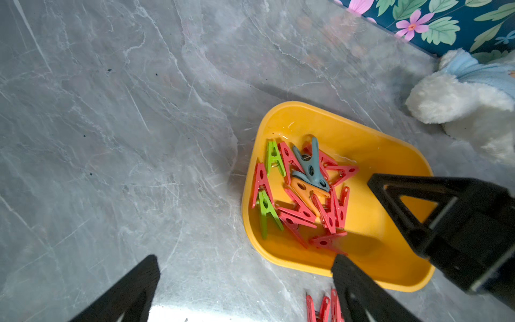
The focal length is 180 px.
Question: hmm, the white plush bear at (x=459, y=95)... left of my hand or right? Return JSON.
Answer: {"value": "right"}

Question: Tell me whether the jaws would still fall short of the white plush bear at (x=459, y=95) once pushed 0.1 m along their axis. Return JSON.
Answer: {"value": true}

